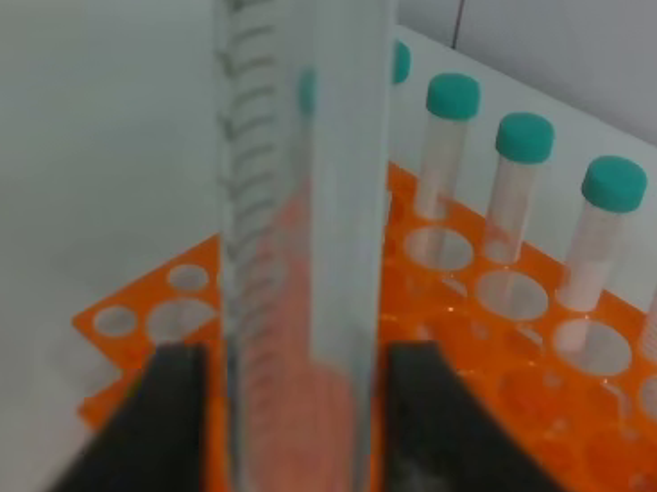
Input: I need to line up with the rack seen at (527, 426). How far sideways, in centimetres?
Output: Right by 8.9 centimetres.
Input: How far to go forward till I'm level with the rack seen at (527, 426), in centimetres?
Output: About 20.2 centimetres.
